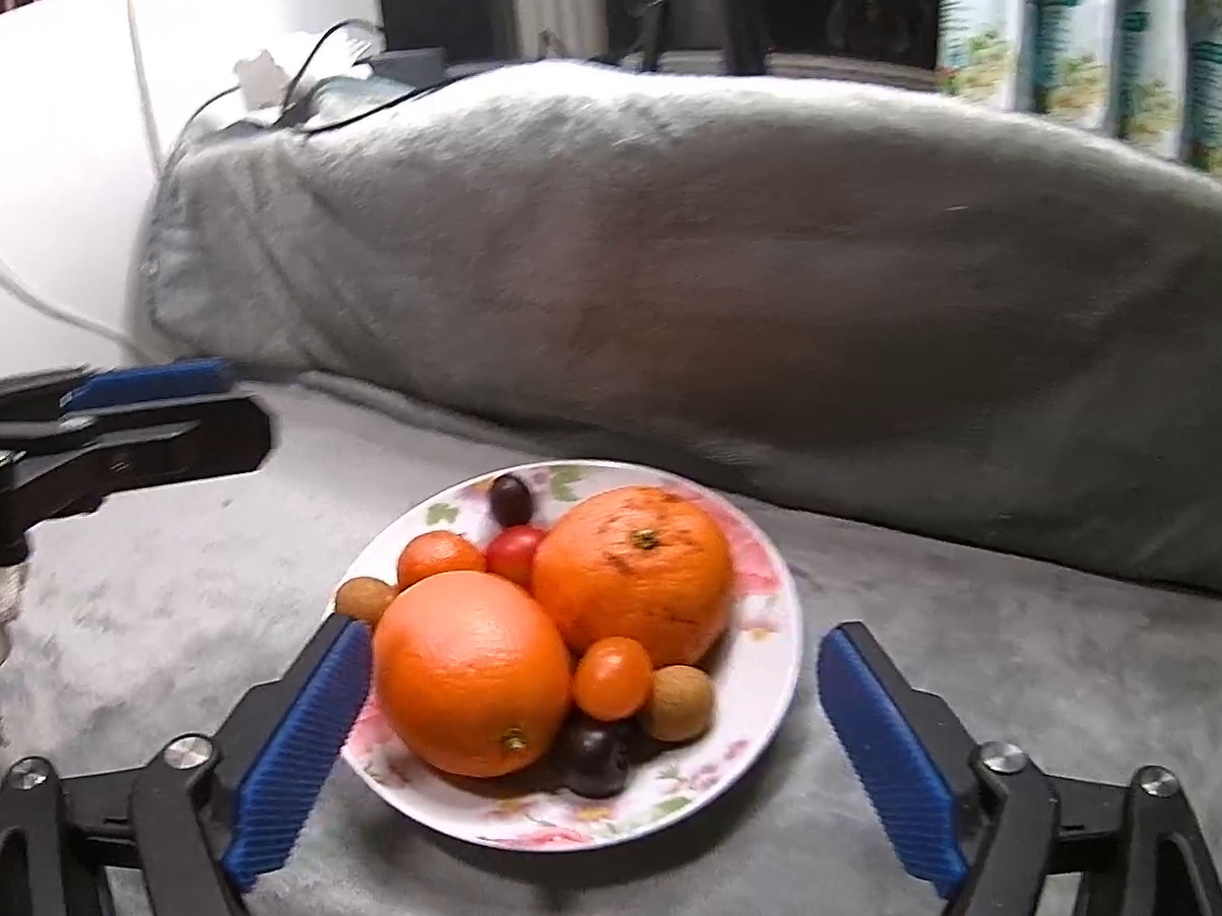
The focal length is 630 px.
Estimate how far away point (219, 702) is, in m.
0.22
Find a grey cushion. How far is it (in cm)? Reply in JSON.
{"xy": [790, 273], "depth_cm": 23.2}
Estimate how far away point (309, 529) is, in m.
0.31
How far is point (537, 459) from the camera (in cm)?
34.7
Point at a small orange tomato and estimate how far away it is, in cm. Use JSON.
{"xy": [613, 676], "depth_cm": 17.7}
